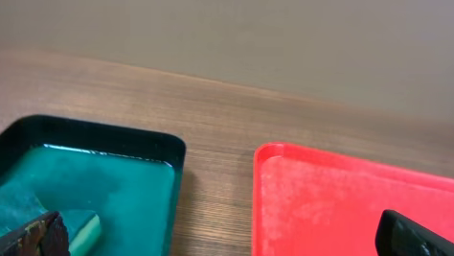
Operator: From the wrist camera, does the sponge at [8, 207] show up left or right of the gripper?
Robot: left
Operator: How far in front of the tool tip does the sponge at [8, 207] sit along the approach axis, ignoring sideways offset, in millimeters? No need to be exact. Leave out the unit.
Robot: 119
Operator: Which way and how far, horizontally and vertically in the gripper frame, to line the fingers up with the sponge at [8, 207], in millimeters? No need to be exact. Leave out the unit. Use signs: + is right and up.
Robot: (-173, -101)
